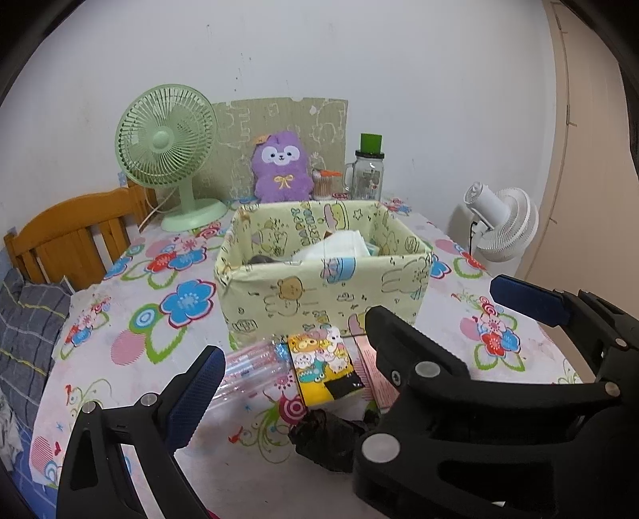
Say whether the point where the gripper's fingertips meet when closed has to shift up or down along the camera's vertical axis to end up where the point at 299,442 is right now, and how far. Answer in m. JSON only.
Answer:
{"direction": "down", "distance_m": 0.074}

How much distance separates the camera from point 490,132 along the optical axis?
25.03 inches

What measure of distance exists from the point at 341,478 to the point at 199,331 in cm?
21.2

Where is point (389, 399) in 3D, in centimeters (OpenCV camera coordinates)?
(5.8, 10.4, 18.8)

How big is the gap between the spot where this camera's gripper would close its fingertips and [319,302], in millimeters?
82

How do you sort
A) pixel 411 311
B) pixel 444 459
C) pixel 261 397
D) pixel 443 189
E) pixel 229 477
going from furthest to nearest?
pixel 443 189 → pixel 411 311 → pixel 261 397 → pixel 229 477 → pixel 444 459

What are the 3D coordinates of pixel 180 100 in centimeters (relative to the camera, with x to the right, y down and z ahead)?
(-25.3, -32.0, 29.8)

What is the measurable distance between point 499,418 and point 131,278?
18.42 inches

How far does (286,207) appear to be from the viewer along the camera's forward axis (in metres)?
0.30

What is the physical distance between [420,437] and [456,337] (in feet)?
0.83

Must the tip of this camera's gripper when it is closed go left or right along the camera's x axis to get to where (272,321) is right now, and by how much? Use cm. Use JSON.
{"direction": "left", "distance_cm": 4.4}

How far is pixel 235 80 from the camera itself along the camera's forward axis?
0.44 m

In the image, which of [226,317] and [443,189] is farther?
[443,189]

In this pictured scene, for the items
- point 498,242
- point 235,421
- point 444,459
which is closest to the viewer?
point 444,459

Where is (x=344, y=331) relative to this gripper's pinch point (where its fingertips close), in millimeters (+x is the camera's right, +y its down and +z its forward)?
(23, 18, 112)

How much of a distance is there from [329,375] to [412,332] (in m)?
0.13

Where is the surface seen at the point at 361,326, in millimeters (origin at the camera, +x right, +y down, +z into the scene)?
(40, 48, 244)

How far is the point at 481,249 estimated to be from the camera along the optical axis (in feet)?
2.32

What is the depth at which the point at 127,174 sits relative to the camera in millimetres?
341

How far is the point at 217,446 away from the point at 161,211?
2.187 ft

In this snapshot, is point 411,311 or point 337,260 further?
point 411,311

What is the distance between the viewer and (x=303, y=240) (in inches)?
13.06

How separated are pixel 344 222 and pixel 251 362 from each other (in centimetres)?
21.8

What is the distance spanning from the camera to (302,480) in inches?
5.34

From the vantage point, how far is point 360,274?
0.662 ft

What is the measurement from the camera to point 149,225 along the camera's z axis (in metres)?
0.51
